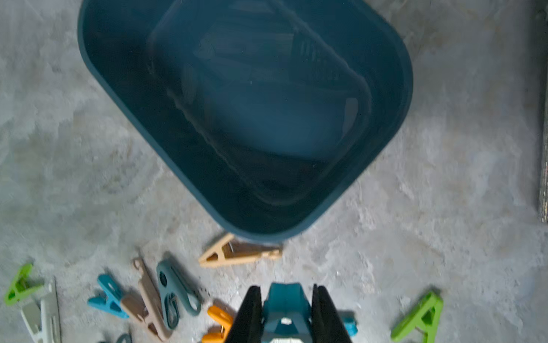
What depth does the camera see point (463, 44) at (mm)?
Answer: 197 mm
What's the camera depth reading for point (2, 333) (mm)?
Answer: 289 mm
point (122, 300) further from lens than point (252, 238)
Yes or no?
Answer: yes
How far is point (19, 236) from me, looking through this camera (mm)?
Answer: 284 mm
